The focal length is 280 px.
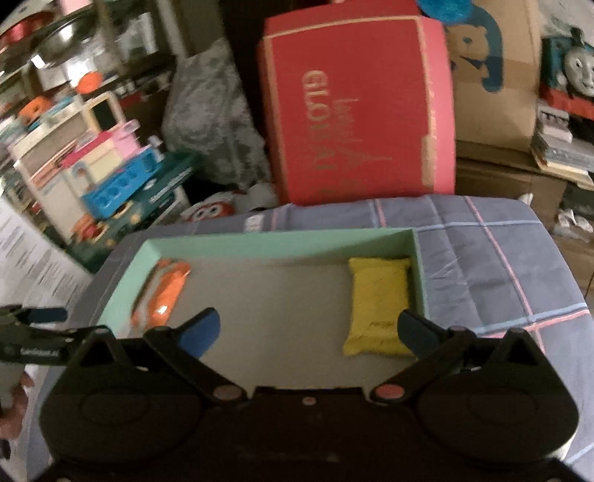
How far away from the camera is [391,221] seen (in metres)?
0.382

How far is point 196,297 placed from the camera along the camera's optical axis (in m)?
0.347

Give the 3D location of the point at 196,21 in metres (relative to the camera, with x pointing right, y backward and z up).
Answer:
(-0.485, -0.836, 0.977)

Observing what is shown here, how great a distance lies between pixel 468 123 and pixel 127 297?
0.672 meters

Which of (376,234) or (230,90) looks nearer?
(376,234)

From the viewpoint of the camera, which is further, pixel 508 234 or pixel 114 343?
pixel 508 234

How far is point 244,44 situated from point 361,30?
362 mm

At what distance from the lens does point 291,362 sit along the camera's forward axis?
0.262 metres

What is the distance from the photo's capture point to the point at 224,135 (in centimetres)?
82.1

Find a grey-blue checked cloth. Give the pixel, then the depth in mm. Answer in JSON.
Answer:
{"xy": [493, 267], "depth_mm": 286}

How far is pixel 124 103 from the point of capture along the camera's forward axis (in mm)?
868

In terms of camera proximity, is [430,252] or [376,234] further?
[430,252]

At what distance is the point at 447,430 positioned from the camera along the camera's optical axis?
3.9cm

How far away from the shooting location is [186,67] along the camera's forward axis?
88.6cm

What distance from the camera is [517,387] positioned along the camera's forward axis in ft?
0.148

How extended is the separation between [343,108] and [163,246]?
36.6 cm

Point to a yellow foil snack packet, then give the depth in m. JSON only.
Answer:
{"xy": [379, 306], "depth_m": 0.265}

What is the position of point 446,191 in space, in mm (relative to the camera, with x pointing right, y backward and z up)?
(247, -442, 94)

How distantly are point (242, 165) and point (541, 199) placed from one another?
873 mm
